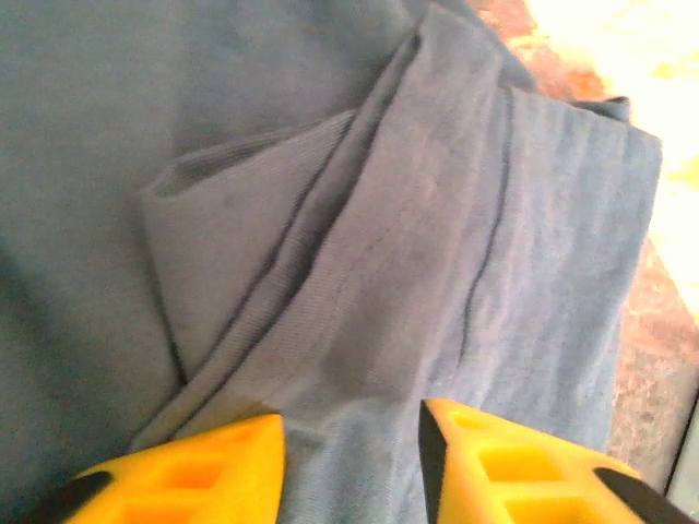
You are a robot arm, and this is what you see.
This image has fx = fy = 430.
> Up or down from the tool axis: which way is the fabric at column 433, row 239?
up
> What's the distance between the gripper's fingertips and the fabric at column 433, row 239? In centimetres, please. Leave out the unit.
4.6
